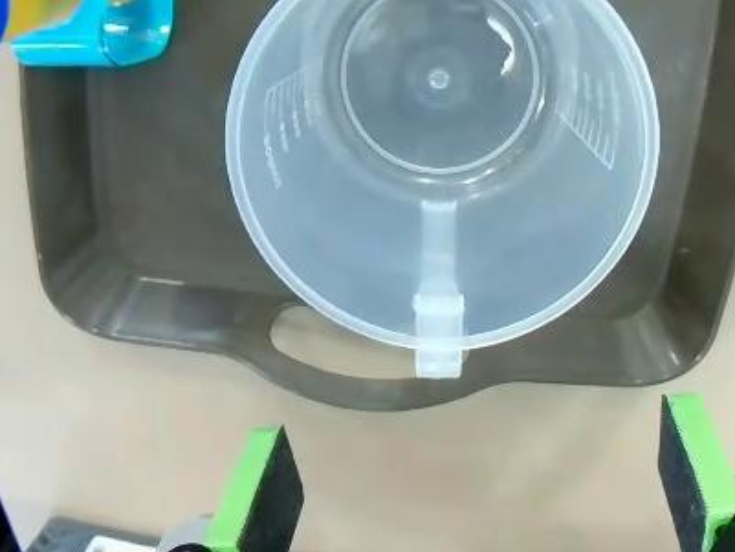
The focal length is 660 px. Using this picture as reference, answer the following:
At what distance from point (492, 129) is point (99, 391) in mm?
236

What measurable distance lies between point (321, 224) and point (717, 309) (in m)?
0.167

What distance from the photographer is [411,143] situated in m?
0.254

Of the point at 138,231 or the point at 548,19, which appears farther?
the point at 138,231

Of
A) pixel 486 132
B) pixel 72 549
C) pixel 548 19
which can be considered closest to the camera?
pixel 548 19

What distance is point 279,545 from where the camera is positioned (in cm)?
12.6

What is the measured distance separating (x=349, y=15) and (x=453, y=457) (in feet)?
0.705

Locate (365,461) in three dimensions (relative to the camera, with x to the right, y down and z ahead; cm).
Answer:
(-0.2, 9.4, 33.0)

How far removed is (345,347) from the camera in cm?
30.0

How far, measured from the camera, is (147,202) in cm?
27.6

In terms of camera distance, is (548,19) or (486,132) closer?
(548,19)

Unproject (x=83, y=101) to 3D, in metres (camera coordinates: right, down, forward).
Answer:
(-0.120, -0.071, 0.256)

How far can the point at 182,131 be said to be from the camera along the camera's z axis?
0.261 m

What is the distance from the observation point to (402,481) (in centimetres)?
33.4

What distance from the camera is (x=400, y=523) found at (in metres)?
0.349

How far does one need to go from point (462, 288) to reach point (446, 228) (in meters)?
0.045

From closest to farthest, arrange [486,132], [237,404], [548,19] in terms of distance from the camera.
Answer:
1. [548,19]
2. [486,132]
3. [237,404]

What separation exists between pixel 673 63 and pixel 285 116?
0.155 metres

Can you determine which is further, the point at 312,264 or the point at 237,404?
the point at 237,404

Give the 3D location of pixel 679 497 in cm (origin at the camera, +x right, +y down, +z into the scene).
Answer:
(5.9, 4.3, 11.2)

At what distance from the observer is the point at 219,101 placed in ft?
0.834

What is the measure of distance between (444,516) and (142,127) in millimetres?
248

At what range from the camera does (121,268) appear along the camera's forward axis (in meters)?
0.290
